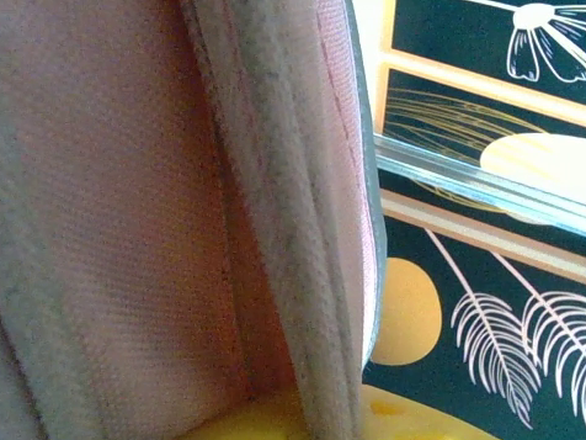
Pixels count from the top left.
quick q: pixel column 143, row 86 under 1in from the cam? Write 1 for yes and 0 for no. 0
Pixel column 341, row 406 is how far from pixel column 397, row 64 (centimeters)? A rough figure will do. approx. 60cm
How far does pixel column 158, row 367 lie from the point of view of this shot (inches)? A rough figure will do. approx. 3in
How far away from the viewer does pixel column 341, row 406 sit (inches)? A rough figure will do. approx. 3in
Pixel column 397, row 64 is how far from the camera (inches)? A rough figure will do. approx. 24in
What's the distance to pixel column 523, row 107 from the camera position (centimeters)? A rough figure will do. approx. 59cm
